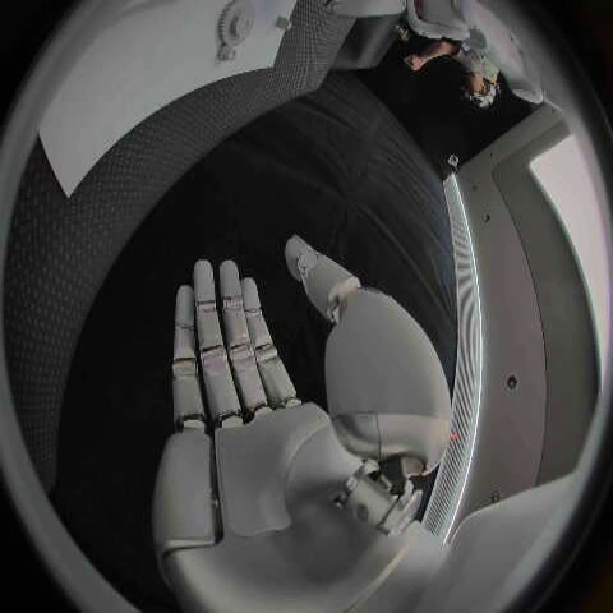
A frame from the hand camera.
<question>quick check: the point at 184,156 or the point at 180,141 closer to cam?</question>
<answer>the point at 180,141</answer>
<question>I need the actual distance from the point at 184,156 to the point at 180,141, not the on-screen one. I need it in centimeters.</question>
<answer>3.1 cm</answer>
